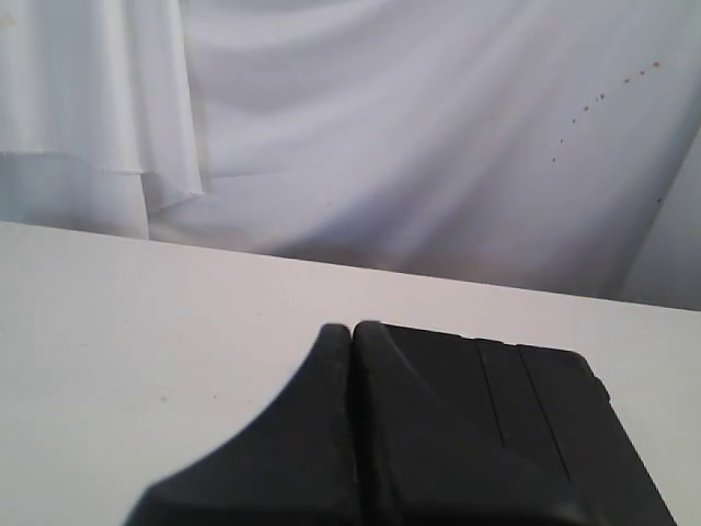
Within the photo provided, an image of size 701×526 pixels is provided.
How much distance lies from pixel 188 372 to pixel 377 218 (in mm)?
478

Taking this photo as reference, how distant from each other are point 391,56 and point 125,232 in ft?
1.66

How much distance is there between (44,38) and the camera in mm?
763

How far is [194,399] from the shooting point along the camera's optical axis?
47.0 cm

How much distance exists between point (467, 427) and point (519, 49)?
82.7 centimetres

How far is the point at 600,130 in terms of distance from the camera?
0.85 meters

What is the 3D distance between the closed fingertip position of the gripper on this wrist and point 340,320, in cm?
49.6

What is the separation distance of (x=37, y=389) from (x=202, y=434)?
0.499 ft

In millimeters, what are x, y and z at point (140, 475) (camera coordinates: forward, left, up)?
(393, 150, -170)

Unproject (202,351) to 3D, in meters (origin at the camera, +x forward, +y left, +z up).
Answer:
(0.532, 0.144, -0.111)

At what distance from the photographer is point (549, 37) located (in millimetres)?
798

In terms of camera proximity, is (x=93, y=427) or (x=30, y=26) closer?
(x=93, y=427)

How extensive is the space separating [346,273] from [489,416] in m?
0.35

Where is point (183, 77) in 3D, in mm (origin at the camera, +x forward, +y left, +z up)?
(812, 247, 241)

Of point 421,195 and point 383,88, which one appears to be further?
point 421,195

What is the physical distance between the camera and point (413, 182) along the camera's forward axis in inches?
34.88

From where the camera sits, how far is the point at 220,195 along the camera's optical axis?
912 mm

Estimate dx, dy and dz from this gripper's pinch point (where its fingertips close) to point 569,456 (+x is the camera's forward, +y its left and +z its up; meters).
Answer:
(0.256, -0.150, -0.118)

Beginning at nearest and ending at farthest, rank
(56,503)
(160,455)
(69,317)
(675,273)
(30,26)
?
(56,503), (160,455), (69,317), (30,26), (675,273)

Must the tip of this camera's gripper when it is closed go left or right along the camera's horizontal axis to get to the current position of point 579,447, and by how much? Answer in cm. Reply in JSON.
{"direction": "right", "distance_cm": 16.2}

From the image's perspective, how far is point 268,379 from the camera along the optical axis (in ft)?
1.65

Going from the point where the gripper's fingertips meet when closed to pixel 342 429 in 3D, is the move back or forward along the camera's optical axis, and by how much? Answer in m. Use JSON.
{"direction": "back", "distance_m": 0.046}

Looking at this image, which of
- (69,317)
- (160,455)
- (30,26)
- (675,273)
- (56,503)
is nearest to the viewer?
(56,503)

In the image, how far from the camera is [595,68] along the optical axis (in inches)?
32.09

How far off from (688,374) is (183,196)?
0.75 m

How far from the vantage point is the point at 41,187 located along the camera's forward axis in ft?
2.80

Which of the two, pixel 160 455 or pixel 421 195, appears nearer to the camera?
pixel 160 455
